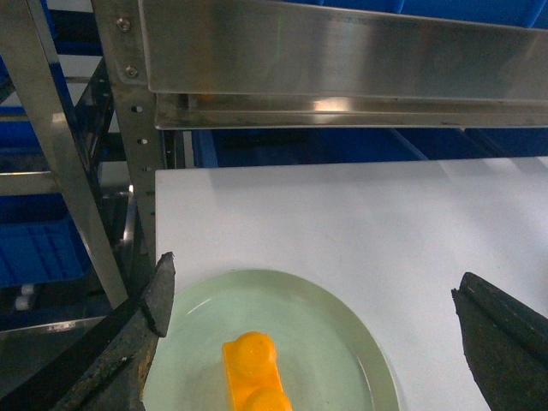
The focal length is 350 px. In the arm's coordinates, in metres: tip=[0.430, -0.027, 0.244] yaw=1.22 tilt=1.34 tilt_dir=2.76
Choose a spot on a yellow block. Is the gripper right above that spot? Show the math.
Yellow block: at (254, 377)
Spot straight below the gripper: below the picture
Gap right in the picture ≈ -0.010 m
Gap up in the picture ≈ 0.020 m
Picture right, in the arm's axes = (cos(yaw), sin(yaw)) = (cos(1.22), sin(1.22)) = (0.344, 0.939)
Picture up, in the arm's axes = (-sin(yaw), cos(yaw)) = (-0.939, 0.344)
Move = gap right * picture right + gap up * picture up = -0.010 * (0.344, 0.939) + 0.020 * (-0.939, 0.344) = (-0.022, -0.003) m
Target = tip + move = (0.430, -0.027) + (-0.022, -0.003) = (0.408, -0.030) m
Length of the move = sqrt((-0.022)^2 + (-0.003)^2) = 0.022 m
Lined up (within 0.02 m)? 0.022 >= 0.02, so no
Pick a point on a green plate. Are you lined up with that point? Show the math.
Green plate: at (342, 343)
Spot straight below the gripper: below the picture
Gap right in the picture ≈ 0.057 m
Gap up in the picture ≈ 0.063 m
Picture right, in the arm's axes = (cos(yaw), sin(yaw)) = (cos(1.22), sin(1.22)) = (0.344, 0.939)
Picture up, in the arm's axes = (-sin(yaw), cos(yaw)) = (-0.939, 0.344)
Move = gap right * picture right + gap up * picture up = 0.057 * (0.344, 0.939) + 0.063 * (-0.939, 0.344) = (-0.040, 0.075) m
Target = tip + move = (0.430, -0.027) + (-0.040, 0.075) = (0.390, 0.048) m
Length of the move = sqrt((-0.040)^2 + 0.075^2) = 0.085 m
Lined up (within 0.02 m)? 0.085 >= 0.02, so no
